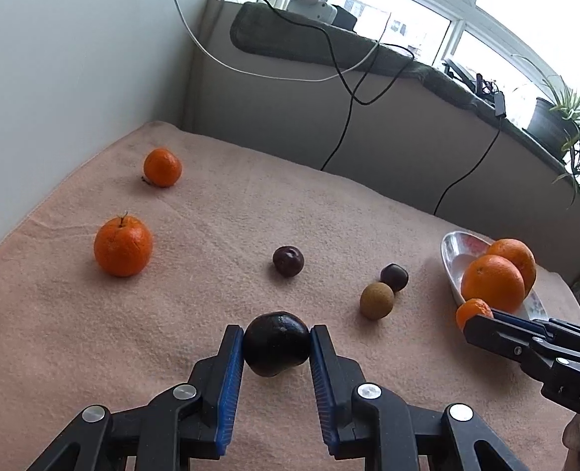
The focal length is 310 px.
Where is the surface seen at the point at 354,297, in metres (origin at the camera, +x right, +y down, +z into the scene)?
(0.051, 0.048, 0.235)

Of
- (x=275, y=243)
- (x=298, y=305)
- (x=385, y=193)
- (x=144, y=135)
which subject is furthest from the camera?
(x=385, y=193)

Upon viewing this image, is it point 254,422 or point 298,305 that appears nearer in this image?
point 254,422

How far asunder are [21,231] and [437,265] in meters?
0.391

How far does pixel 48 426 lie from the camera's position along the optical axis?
90 millimetres

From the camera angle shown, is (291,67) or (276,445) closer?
(276,445)

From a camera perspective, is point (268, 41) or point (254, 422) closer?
point (254, 422)

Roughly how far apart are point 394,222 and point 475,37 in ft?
3.945

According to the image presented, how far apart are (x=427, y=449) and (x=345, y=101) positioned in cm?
48.3

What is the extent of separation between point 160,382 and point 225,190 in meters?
0.195

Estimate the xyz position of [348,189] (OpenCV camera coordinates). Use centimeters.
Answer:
(7.3, -5.8, 37.3)

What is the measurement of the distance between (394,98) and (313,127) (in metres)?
0.145

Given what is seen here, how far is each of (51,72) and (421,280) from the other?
36.6 cm

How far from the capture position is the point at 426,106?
44.6cm

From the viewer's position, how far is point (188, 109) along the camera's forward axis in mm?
487

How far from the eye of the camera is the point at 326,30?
396 mm

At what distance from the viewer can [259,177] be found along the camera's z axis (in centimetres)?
32.7

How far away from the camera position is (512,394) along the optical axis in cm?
19.2

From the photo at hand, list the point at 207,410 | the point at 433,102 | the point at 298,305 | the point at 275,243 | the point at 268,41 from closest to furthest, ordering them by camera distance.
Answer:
the point at 207,410, the point at 298,305, the point at 275,243, the point at 268,41, the point at 433,102

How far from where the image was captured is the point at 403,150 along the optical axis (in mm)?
493

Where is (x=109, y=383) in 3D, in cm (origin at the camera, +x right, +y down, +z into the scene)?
(-9.2, 7.5, 12.3)

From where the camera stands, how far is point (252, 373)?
0.157m

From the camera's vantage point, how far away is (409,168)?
510 mm
